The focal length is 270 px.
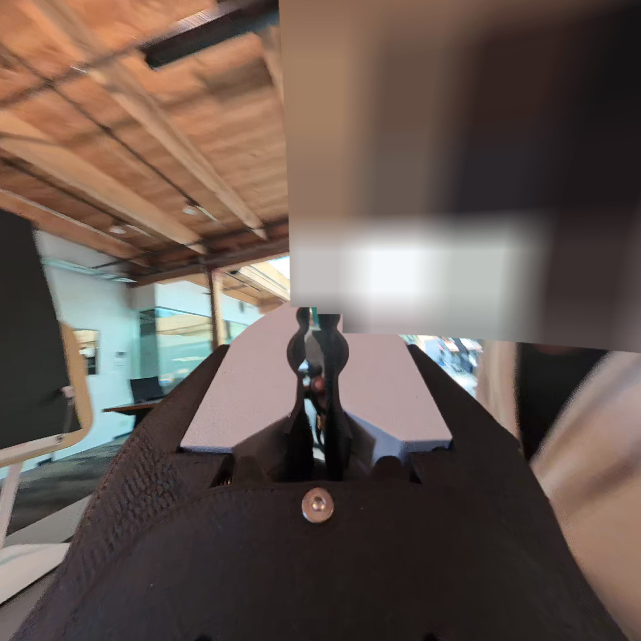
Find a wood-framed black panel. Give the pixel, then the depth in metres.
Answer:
(20,329), 0.443 metres

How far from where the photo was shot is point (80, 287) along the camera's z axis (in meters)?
4.571

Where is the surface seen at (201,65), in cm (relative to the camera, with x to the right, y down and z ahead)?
(-98.3, -210.9, 222.8)

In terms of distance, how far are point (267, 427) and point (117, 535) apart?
3.2cm

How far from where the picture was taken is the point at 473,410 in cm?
7.1

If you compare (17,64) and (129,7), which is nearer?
(129,7)

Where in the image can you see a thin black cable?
[319,433]

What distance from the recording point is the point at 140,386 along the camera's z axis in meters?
2.954

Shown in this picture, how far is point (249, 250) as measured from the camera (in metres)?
4.964

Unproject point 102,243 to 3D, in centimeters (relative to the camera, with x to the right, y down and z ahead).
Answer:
(-359.0, -126.8, 443.1)

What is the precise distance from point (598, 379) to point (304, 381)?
0.213 meters

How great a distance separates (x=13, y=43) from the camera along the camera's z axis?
194.5 centimetres

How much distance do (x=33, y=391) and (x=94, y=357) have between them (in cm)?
547.5

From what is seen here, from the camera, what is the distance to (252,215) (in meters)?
4.316

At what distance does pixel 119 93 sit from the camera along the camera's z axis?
210.9 cm

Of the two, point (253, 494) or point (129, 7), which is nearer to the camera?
point (253, 494)

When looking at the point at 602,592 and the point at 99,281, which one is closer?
the point at 602,592

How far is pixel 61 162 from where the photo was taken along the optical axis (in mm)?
2777

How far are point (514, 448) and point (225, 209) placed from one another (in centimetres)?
478.8
